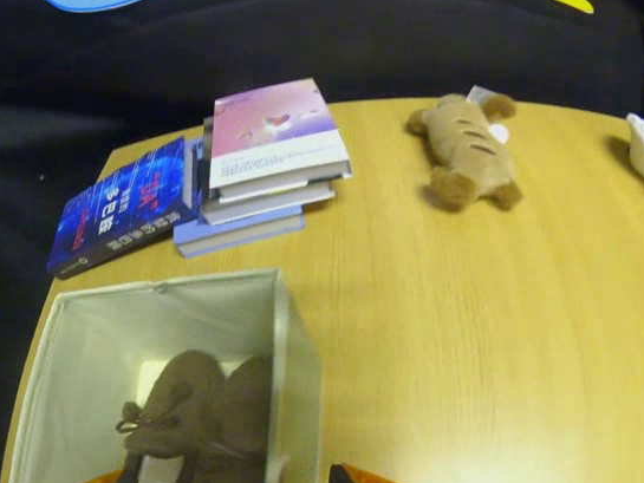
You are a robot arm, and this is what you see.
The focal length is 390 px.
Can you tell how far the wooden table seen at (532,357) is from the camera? Roughly 334 millimeters from the viewpoint.
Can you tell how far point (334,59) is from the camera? Roughly 656 millimeters from the viewpoint.
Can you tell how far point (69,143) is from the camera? Roughly 762 millimeters from the viewpoint.
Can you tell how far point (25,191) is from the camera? Roughly 777 millimeters from the viewpoint.
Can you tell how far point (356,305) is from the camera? Roughly 410 millimeters from the viewpoint.
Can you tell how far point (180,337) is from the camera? Roughly 332 millimeters from the viewpoint.
